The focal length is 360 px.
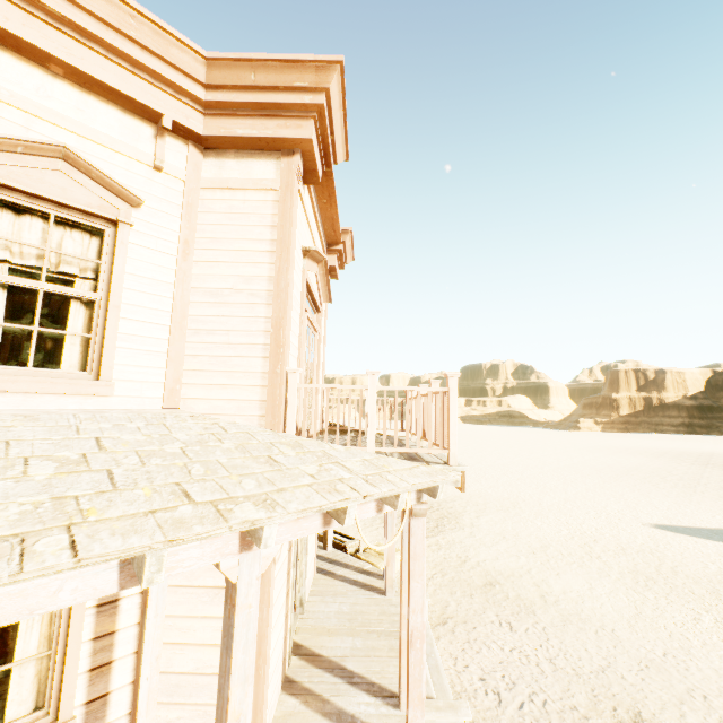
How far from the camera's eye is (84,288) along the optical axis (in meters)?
3.74

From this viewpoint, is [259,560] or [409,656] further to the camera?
[409,656]

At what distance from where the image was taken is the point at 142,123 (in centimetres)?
405

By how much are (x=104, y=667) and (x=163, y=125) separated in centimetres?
557

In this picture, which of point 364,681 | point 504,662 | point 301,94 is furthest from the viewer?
point 504,662

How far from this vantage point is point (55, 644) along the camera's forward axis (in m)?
3.32

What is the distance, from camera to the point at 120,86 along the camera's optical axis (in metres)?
3.72

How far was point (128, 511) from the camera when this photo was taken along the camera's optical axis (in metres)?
2.05

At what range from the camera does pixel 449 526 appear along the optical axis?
12.8 m

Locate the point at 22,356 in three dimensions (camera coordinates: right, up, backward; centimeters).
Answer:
(-1025, 15, -1091)

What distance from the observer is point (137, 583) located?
2035 millimetres

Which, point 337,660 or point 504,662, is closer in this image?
point 337,660

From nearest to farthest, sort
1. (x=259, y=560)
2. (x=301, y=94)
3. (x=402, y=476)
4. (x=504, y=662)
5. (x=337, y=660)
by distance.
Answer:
(x=259, y=560), (x=402, y=476), (x=301, y=94), (x=337, y=660), (x=504, y=662)

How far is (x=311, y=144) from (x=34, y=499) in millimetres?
4331

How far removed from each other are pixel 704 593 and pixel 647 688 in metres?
4.78

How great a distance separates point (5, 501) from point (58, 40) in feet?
13.6

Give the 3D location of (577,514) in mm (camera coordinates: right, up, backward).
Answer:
(8869, -6275, -14820)

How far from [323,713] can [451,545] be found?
7574 mm

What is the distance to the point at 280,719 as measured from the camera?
4.21m

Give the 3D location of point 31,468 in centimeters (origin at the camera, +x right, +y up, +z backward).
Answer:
(-208, -67, -228)

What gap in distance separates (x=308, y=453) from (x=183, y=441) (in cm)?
114

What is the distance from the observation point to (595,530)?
12.9 m

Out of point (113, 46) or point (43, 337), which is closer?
point (113, 46)
